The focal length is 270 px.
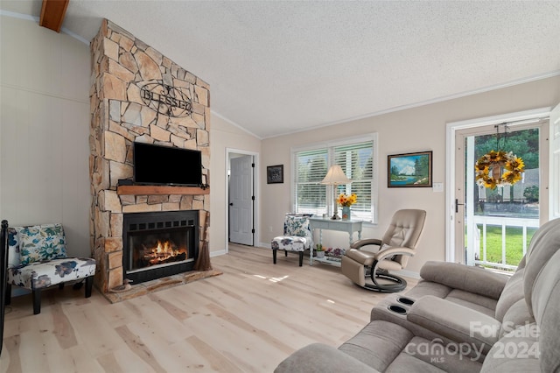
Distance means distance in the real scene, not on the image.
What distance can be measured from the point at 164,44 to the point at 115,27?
566 mm

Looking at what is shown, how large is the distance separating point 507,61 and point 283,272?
149 inches

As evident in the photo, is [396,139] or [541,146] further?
[396,139]

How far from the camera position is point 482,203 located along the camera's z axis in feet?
13.5

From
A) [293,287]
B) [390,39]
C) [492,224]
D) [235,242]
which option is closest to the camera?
[390,39]

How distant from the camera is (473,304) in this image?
1824 millimetres

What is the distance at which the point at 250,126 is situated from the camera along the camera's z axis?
18.8 ft

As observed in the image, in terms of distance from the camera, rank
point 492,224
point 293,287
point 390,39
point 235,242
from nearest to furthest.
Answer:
1. point 390,39
2. point 293,287
3. point 492,224
4. point 235,242

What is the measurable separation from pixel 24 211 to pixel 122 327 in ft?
7.05

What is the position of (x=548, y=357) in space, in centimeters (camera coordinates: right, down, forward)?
(62, 39, 62)

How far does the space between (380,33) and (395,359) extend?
283 cm

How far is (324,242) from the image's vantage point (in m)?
5.15

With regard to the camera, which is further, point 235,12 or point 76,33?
point 76,33

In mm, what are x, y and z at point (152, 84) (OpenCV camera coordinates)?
(-1770, -1417, 3768)

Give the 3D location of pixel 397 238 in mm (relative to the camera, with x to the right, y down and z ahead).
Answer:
(1630, 721, 3754)

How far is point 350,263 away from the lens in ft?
11.7

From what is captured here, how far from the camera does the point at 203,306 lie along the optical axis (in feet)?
9.78

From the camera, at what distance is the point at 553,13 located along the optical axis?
226 cm

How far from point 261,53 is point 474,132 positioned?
3.03 meters

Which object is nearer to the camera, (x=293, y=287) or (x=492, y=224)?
(x=293, y=287)

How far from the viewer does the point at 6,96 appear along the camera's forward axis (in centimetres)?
324

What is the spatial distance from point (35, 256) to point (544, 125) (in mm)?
6200

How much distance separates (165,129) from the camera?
385 centimetres
